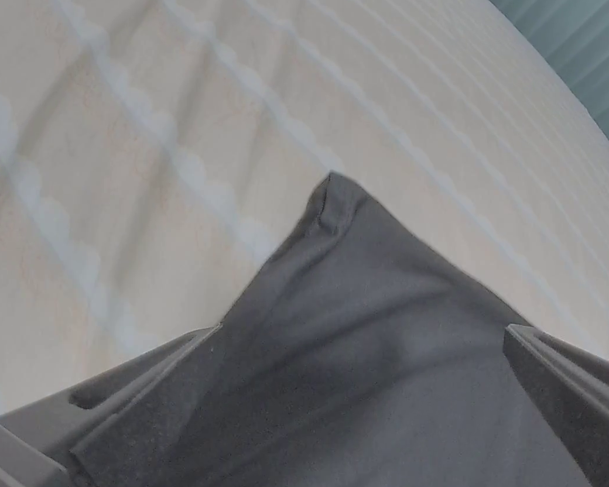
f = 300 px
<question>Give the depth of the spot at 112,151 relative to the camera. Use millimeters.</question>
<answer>152 mm</answer>
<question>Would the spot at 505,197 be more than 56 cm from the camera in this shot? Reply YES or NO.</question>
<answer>NO</answer>
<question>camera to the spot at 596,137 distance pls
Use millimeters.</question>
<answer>611 mm</answer>
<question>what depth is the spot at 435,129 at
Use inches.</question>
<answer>10.5 in</answer>
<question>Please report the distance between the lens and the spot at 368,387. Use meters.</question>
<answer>0.154 m</answer>
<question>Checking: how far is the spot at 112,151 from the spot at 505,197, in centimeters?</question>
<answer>33.9 cm</answer>
